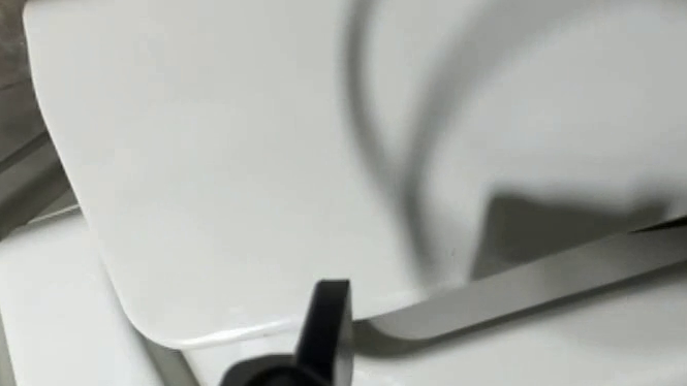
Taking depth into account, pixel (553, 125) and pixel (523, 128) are 10 millimetres apart.
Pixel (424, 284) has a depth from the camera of 248 millimetres.
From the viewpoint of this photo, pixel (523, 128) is 239 millimetres away.
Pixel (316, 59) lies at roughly 251 millimetres from the camera.
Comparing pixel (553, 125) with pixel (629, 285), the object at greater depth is pixel (629, 285).
